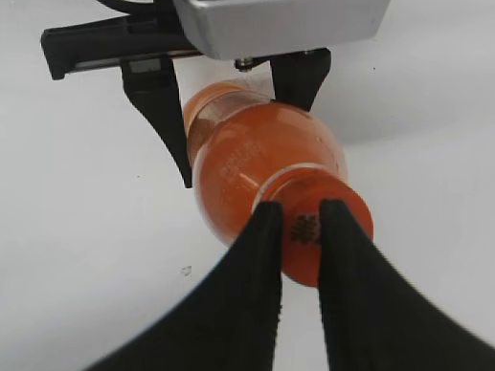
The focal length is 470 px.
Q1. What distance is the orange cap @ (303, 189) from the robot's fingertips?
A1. That's about 13 millimeters.

